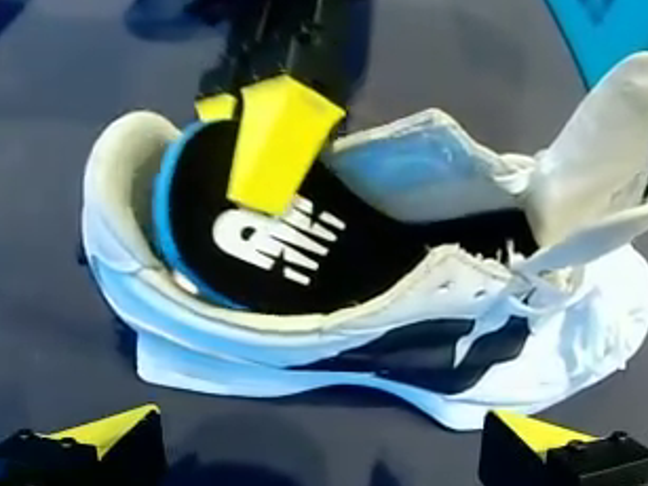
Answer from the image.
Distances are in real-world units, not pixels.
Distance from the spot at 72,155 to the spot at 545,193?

11 inches.

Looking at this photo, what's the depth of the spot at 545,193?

6 inches.

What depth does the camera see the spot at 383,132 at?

6 inches.

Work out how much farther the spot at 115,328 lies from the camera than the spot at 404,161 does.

2 inches.

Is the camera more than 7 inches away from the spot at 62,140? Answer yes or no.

Yes.

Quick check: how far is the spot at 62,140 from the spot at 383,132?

9 inches.

